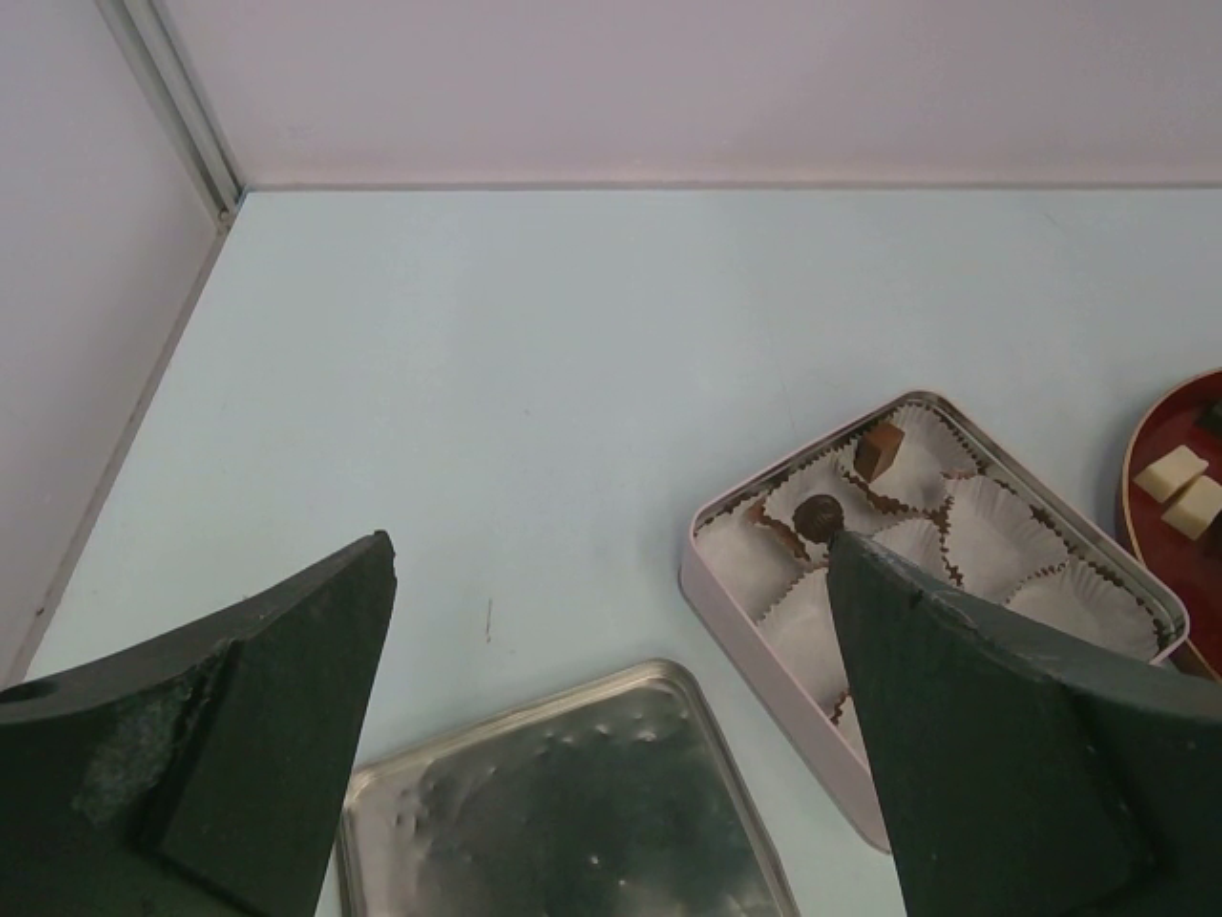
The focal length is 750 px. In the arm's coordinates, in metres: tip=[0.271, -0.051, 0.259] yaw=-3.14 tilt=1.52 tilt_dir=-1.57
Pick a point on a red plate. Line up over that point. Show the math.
Red plate: at (1180, 562)
Where the gripper would land: (620, 815)
Gap right in the picture ≈ 0.318 m
Gap up in the picture ≈ 0.128 m
Picture right, in the arm's axes = (cos(yaw), sin(yaw)) = (cos(-3.14), sin(-3.14)) = (-1.000, -0.002)
Picture up, in the arm's axes = (-sin(yaw), cos(yaw)) = (0.002, -1.000)
Move = gap right × picture right + gap up × picture up = 0.318 × (-1.000, -0.002) + 0.128 × (0.002, -1.000) = (-0.318, -0.129) m
New position = tip + move = (0.271, -0.051) + (-0.318, -0.129) = (-0.047, -0.180) m
Length of the move = √((-0.318)² + (-0.129)²) = 0.343 m
Lined up before moving (within 0.02 m)? 0.343 ≥ 0.02, so no
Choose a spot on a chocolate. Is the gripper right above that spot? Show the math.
Chocolate: at (821, 514)
Where the gripper would land: (620, 815)
Gap right in the picture ≈ 0.114 m
Gap up in the picture ≈ 0.153 m
Picture right, in the arm's axes = (cos(yaw), sin(yaw)) = (cos(-3.14), sin(-3.14)) = (-1.000, -0.002)
Picture up, in the arm's axes = (-sin(yaw), cos(yaw)) = (0.002, -1.000)
Move = gap right × picture right + gap up × picture up = 0.114 × (-1.000, -0.002) + 0.153 × (0.002, -1.000) = (-0.114, -0.153) m
New position = tip + move = (0.271, -0.051) + (-0.114, -0.153) = (0.157, -0.204) m
Length of the move = √((-0.114)² + (-0.153)²) = 0.191 m
Lined up (within 0.02 m)? 0.191 ≥ 0.02, so no
